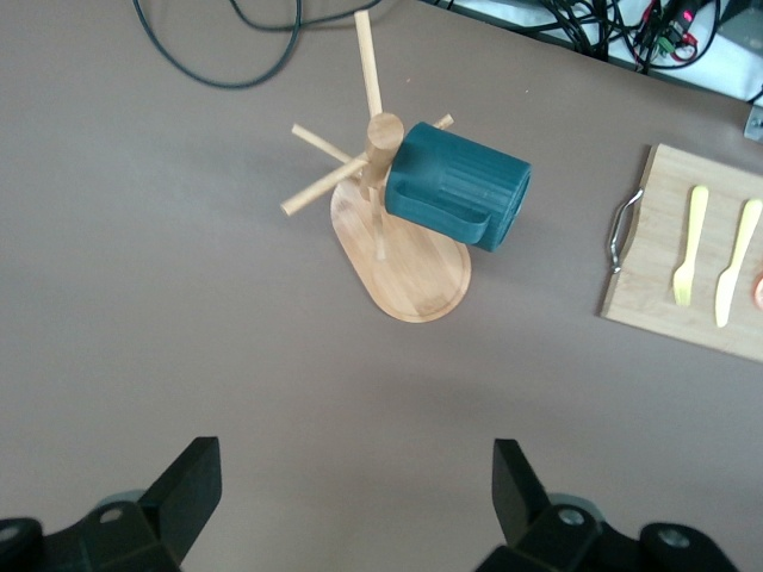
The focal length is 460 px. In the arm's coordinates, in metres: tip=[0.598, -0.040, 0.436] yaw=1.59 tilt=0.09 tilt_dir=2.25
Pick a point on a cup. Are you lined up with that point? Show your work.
Cup: pixel (459, 188)
Where the gripper would land: (353, 329)
Offset right in the image ≈ 0.083 m
Offset up in the image ≈ 0.132 m
Image right, in the arm's axes = (cos(yaw), sin(yaw)) = (cos(1.59), sin(1.59)) = (-0.019, 1.000)
Image up, in the arm's axes = (-sin(yaw), cos(yaw)) = (-1.000, -0.019)
Move = offset right × image right + offset up × image up = 0.083 × (-0.019, 1.000) + 0.132 × (-1.000, -0.019) = (-0.134, 0.080) m
Target = tip + move = (0.598, -0.040) + (-0.134, 0.080) = (0.464, 0.040) m
Length of the move = √((-0.134)² + 0.080²) = 0.156 m
Lined up (within 0.02 m)? 0.156 ≥ 0.02, so no
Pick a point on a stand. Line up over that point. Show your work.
Stand: pixel (411, 268)
Where the gripper would land: (353, 329)
Offset right in the image ≈ 0.078 m
Offset up in the image ≈ 0.079 m
Image right, in the arm's axes = (cos(yaw), sin(yaw)) = (cos(1.59), sin(1.59)) = (-0.019, 1.000)
Image up, in the arm's axes = (-sin(yaw), cos(yaw)) = (-1.000, -0.019)
Move = offset right × image right + offset up × image up = 0.078 × (-0.019, 1.000) + 0.079 × (-1.000, -0.019) = (-0.080, 0.076) m
Target = tip + move = (0.598, -0.040) + (-0.080, 0.076) = (0.518, 0.036) m
Length of the move = √((-0.080)² + 0.076²) = 0.110 m
Lined up already (within 0.02 m)? 0.110 ≥ 0.02, so no
